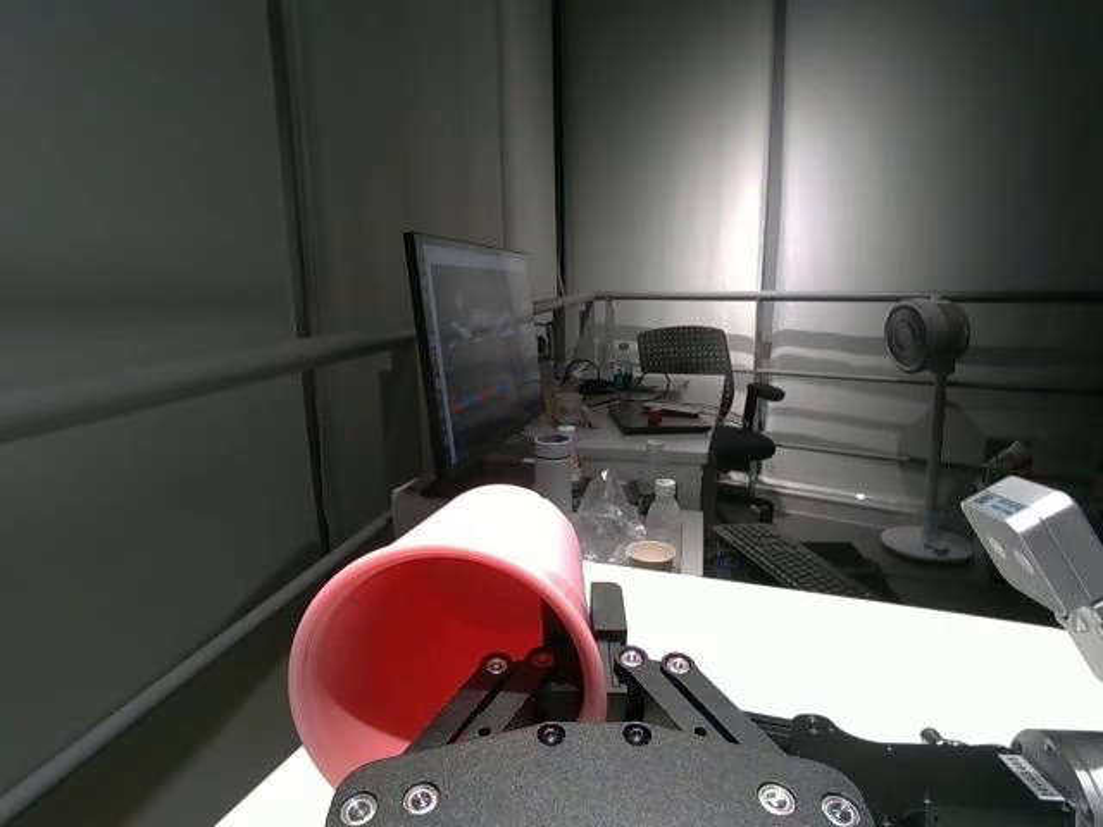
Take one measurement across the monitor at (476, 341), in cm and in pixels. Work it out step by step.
Physical size ≈ 35.9 cm
Endpoints: (464, 243), (489, 445)
Apparent size = √((489 − 464)² + (445 − 243)²) = 204 px
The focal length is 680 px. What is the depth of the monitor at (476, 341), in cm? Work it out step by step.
Distance from the camera = focal length × physical size / apparent size = 680 × 35.9 / 204 = 119.7 cm
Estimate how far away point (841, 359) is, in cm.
294.8
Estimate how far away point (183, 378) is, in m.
0.729
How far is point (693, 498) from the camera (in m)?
1.473
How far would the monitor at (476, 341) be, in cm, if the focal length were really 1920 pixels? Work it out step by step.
Distance from the camera = focal length × physical size / apparent size = 1920 × 35.9 / 204 = 337.9 cm
